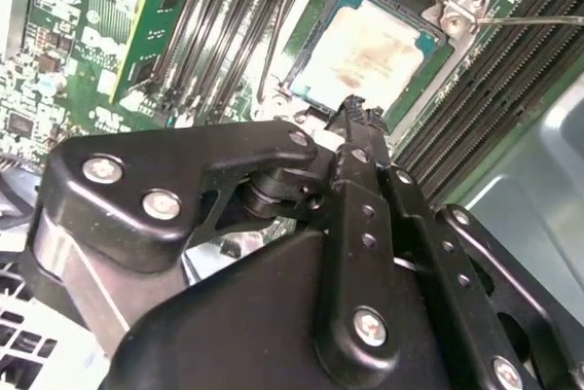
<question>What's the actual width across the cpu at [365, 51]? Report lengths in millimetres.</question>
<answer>About 43 millimetres</answer>
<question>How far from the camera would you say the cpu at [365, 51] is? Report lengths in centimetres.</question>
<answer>About 17.3 centimetres</answer>
